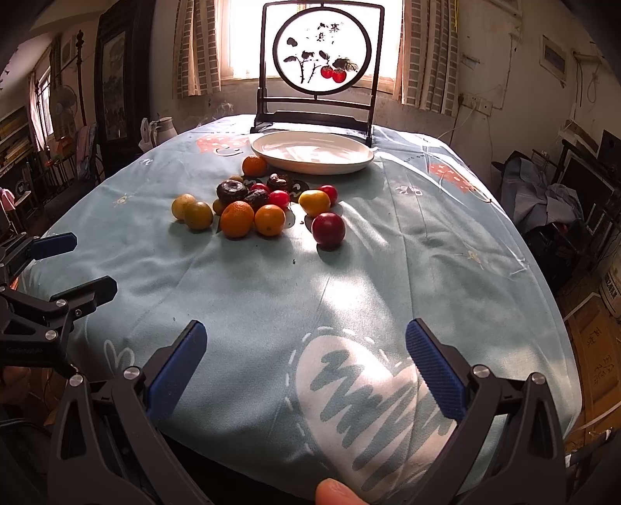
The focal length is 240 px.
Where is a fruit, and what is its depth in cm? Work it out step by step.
Pixel: (270, 218)
Endpoints: (270, 204), (270, 236)
Size in pixels = 236 - 204 = 32 px
Real size ~ 3.9 cm
Distance from the camera = focal length * real size / size in pixels = 240 * 3.9 / 32 = 29.2 cm
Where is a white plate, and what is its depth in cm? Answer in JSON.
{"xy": [311, 153], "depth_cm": 50.1}
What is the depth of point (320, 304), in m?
0.21
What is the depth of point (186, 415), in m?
0.12
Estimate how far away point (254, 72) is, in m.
1.05
